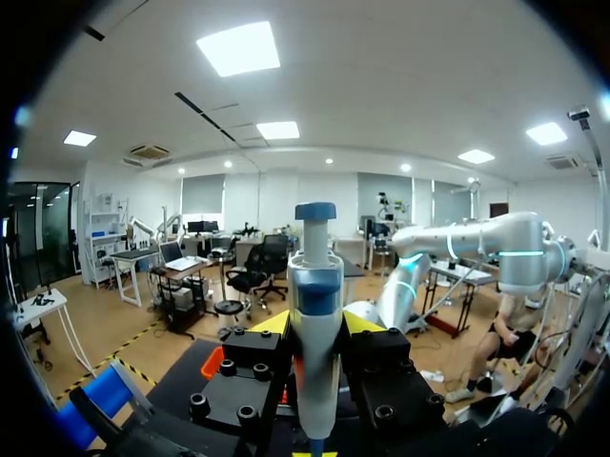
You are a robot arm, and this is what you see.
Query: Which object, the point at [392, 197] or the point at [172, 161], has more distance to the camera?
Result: The point at [392, 197]
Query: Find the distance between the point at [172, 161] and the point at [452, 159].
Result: 6.04 m
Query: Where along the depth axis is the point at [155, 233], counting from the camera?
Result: 2.08 m
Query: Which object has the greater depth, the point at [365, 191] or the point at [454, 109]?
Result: The point at [365, 191]
